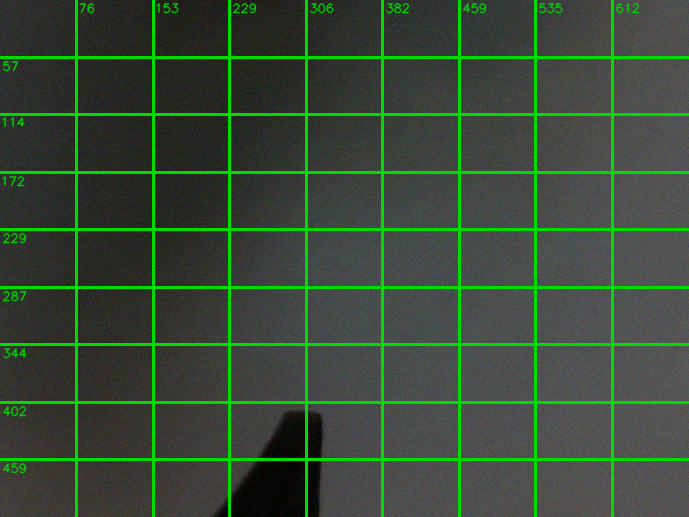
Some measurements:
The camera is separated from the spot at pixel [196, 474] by 26.3 cm.
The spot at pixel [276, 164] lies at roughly 24.4 cm from the camera.
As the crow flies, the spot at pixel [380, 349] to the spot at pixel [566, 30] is 12.6 cm.
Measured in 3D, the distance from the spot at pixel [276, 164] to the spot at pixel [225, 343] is 6.5 cm.
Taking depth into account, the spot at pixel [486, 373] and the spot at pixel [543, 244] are 5.1 cm apart.
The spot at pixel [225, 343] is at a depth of 25.4 cm.
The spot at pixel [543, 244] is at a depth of 25.9 cm.
